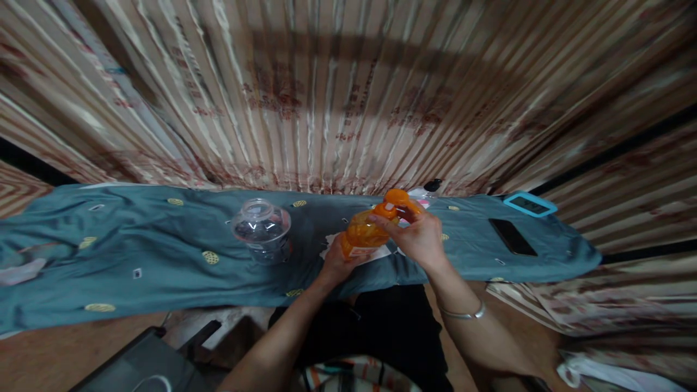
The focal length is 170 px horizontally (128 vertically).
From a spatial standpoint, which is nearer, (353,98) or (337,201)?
(337,201)

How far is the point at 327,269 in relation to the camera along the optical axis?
0.347 m

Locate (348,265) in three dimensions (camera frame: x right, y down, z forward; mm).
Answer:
(12, 179, 360)

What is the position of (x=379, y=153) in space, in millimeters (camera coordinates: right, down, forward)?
(181, -308, 864)

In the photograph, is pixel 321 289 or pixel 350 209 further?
pixel 350 209

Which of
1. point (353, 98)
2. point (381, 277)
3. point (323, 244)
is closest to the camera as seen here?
point (381, 277)

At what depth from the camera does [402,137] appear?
0.777m

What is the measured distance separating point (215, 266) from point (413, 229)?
408mm

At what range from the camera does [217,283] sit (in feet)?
1.104

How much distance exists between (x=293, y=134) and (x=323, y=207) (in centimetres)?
50.5

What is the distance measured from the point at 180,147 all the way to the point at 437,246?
45.48 inches

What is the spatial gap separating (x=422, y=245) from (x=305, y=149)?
76.7 centimetres

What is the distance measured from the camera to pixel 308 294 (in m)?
0.308

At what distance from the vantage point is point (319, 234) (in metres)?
0.460

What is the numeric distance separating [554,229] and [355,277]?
0.783 m

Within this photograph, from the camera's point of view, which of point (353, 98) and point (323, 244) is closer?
point (323, 244)

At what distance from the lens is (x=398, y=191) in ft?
0.733

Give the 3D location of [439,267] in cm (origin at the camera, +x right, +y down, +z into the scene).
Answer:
(12.2, 11.2, 21.9)

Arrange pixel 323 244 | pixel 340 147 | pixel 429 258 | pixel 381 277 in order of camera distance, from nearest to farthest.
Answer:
pixel 429 258 < pixel 381 277 < pixel 323 244 < pixel 340 147

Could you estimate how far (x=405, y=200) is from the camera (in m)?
0.220

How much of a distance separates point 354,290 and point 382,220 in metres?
0.267

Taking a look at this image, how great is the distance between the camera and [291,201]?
0.531 metres

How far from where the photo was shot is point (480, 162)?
3.397 ft
